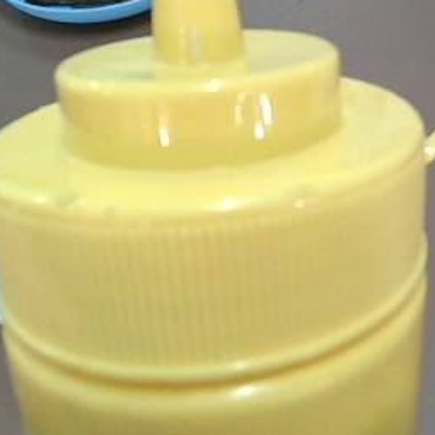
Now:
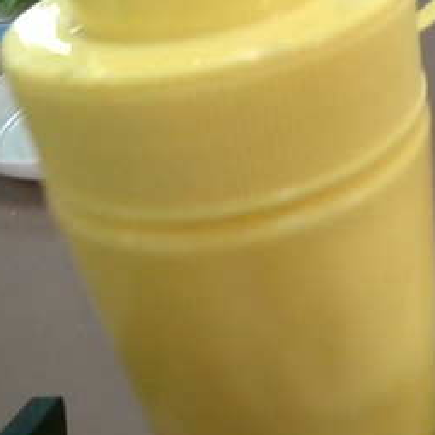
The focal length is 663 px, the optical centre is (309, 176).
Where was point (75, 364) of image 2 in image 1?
out of view
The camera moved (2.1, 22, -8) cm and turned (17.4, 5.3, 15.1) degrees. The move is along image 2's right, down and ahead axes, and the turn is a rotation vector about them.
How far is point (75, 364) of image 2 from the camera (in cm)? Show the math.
In image 1: out of view, so can't triangulate
Depth ≈ 26.3 cm
